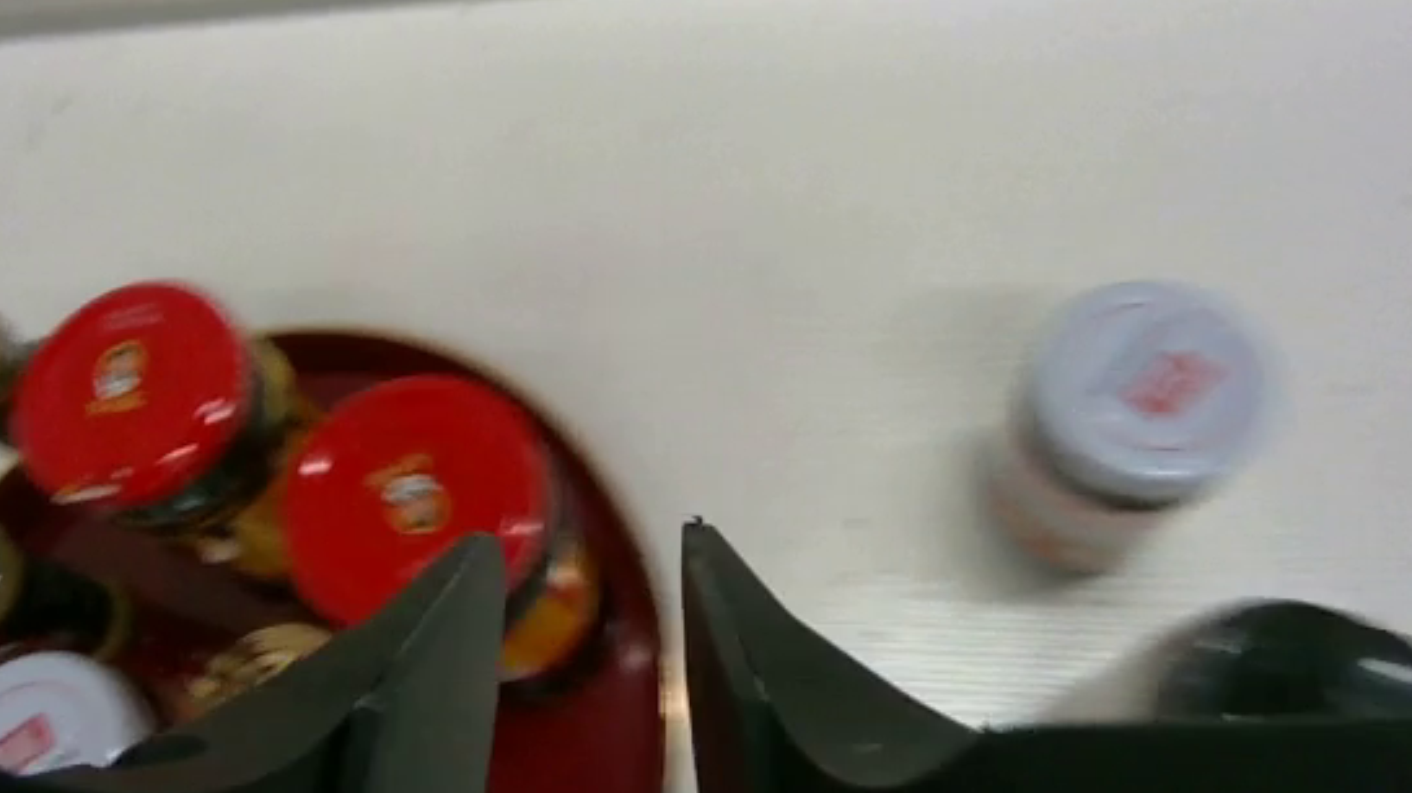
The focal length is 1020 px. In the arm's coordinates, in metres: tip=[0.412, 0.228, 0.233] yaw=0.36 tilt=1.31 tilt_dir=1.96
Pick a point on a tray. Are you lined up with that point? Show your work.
Tray: at (576, 789)
Going straight down, the gripper lands at: (710, 749)
Offset right in the image ≈ -0.045 m
Offset up in the image ≈ -0.012 m
Image right, in the arm's axes = (cos(yaw), sin(yaw)) = (cos(0.36), sin(0.36)) = (0.936, 0.352)
Image up, in the arm's axes = (-sin(yaw), cos(yaw)) = (-0.352, 0.936)
Move = offset right * image right + offset up * image up = -0.045 * (0.936, 0.352) + (-0.012) * (-0.352, 0.936) = (-0.038, -0.027) m
New position = tip + move = (0.412, 0.228) + (-0.038, -0.027) = (0.374, 0.201) m
Length of the move = sqrt((-0.038)^2 + (-0.027)^2) = 0.047 m
Lined up (within 0.02 m)? 0.047 >= 0.02, so no
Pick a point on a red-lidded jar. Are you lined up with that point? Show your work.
Red-lidded jar: at (161, 418)
Going straight down, the gripper lands at: (710, 749)
Offset right in the image ≈ -0.128 m
Offset up in the image ≈ 0.069 m
Image right, in the arm's axes = (cos(yaw), sin(yaw)) = (cos(0.36), sin(0.36)) = (0.936, 0.352)
Image up, in the arm's axes = (-sin(yaw), cos(yaw)) = (-0.352, 0.936)
Move = offset right * image right + offset up * image up = -0.128 * (0.936, 0.352) + 0.069 * (-0.352, 0.936) = (-0.144, 0.020) m
New position = tip + move = (0.412, 0.228) + (-0.144, 0.020) = (0.268, 0.248) m
Length of the move = sqrt((-0.144)^2 + 0.020^2) = 0.145 m
Lined up (within 0.02 m)? 0.145 >= 0.02, so no
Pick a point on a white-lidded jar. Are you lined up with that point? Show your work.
White-lidded jar: at (1141, 410)
Going straight down, the gripper lands at: (710, 749)
Offset right in the image ≈ 0.127 m
Offset up in the image ≈ 0.071 m
Image right, in the arm's axes = (cos(yaw), sin(yaw)) = (cos(0.36), sin(0.36)) = (0.936, 0.352)
Image up, in the arm's axes = (-sin(yaw), cos(yaw)) = (-0.352, 0.936)
Move = offset right * image right + offset up * image up = 0.127 * (0.936, 0.352) + 0.071 * (-0.352, 0.936) = (0.094, 0.111) m
New position = tip + move = (0.412, 0.228) + (0.094, 0.111) = (0.506, 0.339) m
Length of the move = sqrt(0.094^2 + 0.111^2) = 0.145 m
Lined up (within 0.02 m)? 0.145 >= 0.02, so no
